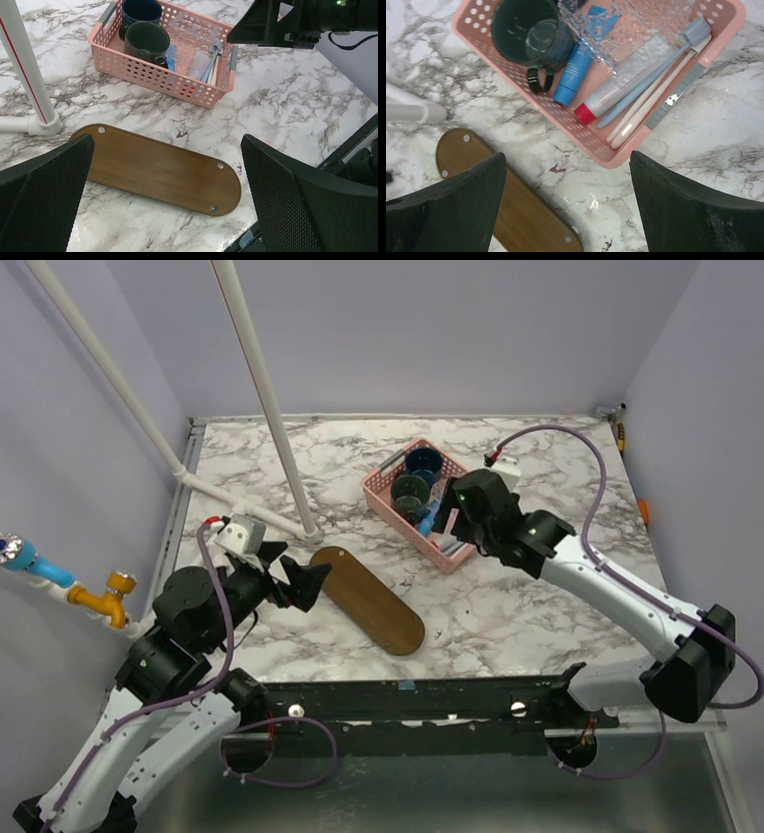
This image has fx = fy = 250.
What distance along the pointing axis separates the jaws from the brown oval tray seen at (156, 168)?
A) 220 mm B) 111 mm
B
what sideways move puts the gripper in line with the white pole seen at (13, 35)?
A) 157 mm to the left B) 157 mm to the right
A
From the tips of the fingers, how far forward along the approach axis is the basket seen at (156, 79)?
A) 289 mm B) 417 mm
A
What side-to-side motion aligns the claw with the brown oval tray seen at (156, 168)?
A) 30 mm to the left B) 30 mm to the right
A
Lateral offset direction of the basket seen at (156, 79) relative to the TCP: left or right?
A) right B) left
B
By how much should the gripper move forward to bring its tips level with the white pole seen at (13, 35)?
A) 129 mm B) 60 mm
A
